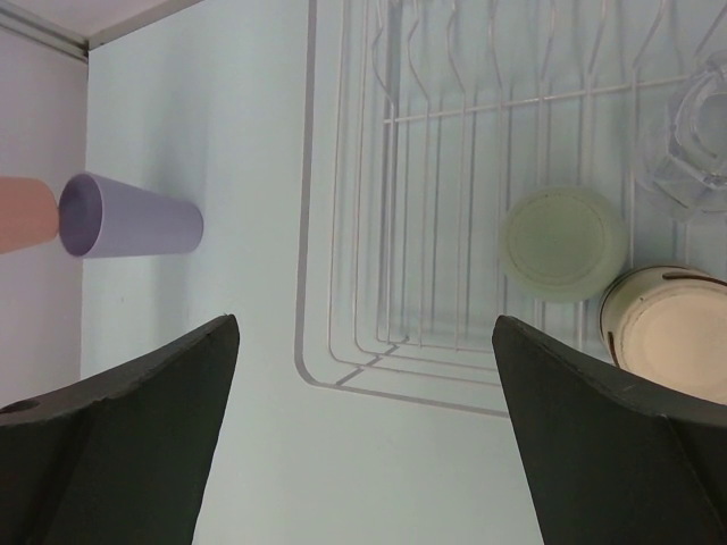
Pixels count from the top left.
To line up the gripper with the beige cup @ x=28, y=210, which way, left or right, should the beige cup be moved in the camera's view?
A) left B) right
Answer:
B
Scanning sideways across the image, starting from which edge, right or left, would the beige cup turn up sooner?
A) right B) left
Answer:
B
